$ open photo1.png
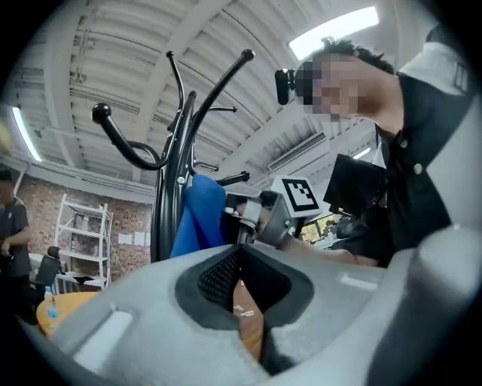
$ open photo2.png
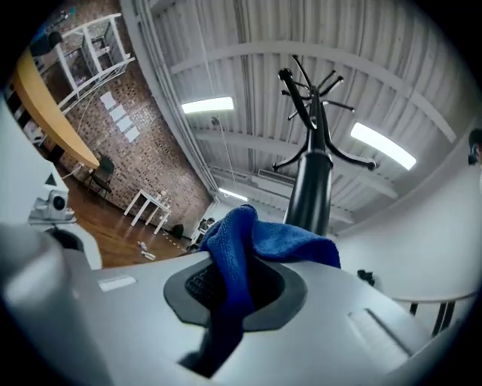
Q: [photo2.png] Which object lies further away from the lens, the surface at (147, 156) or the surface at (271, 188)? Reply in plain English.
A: Of the surface at (147, 156) and the surface at (271, 188), the one sitting further away is the surface at (271, 188).
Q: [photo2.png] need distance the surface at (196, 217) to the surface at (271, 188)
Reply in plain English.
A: The real-world distance between the surface at (196, 217) and the surface at (271, 188) is approximately 367.9 centimetres.
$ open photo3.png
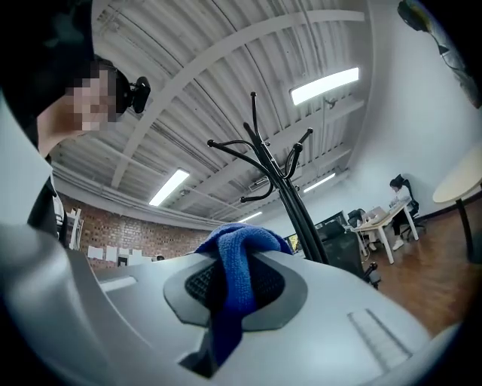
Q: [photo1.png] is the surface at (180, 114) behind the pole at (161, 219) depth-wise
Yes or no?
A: Yes
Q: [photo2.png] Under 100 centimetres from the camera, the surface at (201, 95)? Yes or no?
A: No
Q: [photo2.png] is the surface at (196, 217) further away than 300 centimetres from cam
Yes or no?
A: Yes
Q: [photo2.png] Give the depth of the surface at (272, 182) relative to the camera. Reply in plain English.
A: Measured from the camera, the surface at (272, 182) is 308.9 centimetres away.
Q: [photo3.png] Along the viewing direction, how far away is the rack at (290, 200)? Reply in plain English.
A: The rack at (290, 200) has a depth from the camera of 30.3 centimetres.
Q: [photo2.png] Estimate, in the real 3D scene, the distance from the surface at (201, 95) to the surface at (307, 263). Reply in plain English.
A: distance from the surface at (201, 95) to the surface at (307, 263) is roughly 314.8 centimetres
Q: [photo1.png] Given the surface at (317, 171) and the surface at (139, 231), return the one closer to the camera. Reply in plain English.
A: When the surface at (317, 171) and the surface at (139, 231) are compared by distance to the camera, the closer is the surface at (139, 231).
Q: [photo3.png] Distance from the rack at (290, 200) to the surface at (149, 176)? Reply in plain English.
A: The estimated distance from the rack at (290, 200) to the surface at (149, 176) is 279.1 centimetres.
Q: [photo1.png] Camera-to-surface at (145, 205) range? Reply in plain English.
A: The z-distance from the camera to the surface at (145, 205) is 241.7 centimetres.
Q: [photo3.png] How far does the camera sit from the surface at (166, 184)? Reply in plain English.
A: The camera's distance to the surface at (166, 184) comes out to 162.7 centimetres.
